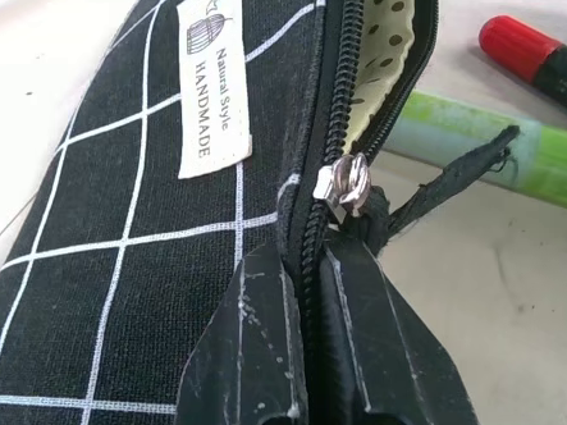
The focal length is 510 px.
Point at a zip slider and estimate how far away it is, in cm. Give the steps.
Pixel: (344, 182)
Endpoints: (335, 212), (351, 155)
Apparent size = sqrt((351 - 335)^2 + (212 - 155)^2) = 59 px
Actual size: about 1.0 cm
Depth = focal length * actual size / apparent size = 510 * 1.0 / 59 = 8.6 cm
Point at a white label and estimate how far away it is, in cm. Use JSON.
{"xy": [216, 144], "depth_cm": 13.4}
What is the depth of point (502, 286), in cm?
15.1
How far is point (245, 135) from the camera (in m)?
0.126
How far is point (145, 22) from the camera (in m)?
0.196
